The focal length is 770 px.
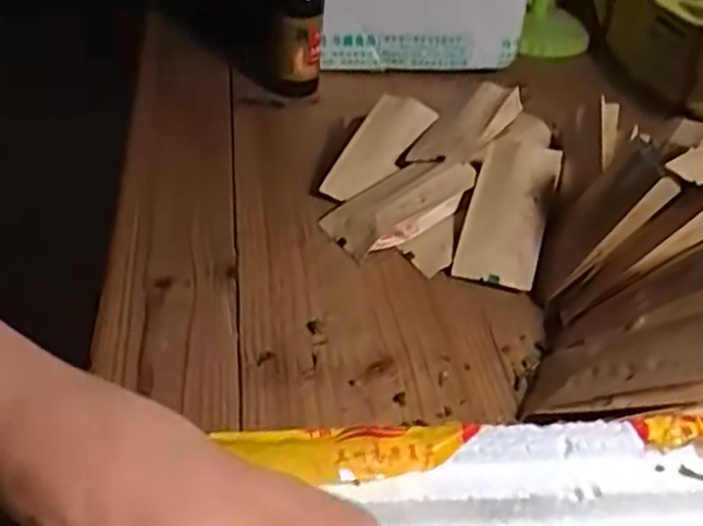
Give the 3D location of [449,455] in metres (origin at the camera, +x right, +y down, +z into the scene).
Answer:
(0.042, 0.082, 0.329)

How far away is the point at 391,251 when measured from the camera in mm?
512

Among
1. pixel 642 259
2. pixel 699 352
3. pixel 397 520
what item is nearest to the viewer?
pixel 397 520

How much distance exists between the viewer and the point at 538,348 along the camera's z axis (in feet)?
1.505

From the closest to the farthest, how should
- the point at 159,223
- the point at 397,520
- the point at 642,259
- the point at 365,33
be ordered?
the point at 397,520 → the point at 642,259 → the point at 159,223 → the point at 365,33

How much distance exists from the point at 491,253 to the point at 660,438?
7.42 inches

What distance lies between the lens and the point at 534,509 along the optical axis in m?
0.329

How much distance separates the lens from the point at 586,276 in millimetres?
462

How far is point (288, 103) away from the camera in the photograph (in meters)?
0.664

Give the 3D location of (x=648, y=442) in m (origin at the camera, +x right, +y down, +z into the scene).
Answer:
(0.130, 0.079, 0.339)

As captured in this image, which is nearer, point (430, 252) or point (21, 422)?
point (21, 422)

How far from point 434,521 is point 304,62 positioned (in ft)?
1.490

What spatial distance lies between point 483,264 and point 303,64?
0.902 feet

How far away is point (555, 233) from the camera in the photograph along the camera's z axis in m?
0.497

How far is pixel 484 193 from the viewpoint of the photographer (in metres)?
0.529

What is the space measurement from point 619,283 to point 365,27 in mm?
386

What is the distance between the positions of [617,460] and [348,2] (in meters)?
0.489

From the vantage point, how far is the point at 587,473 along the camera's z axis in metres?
0.333

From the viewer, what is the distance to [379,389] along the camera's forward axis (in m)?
0.423

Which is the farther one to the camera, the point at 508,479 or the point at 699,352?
the point at 699,352

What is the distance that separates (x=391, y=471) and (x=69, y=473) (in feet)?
0.507

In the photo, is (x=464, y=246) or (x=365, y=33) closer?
(x=464, y=246)

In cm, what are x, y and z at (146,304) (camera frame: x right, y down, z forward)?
(-12.5, 2.5, 46.8)
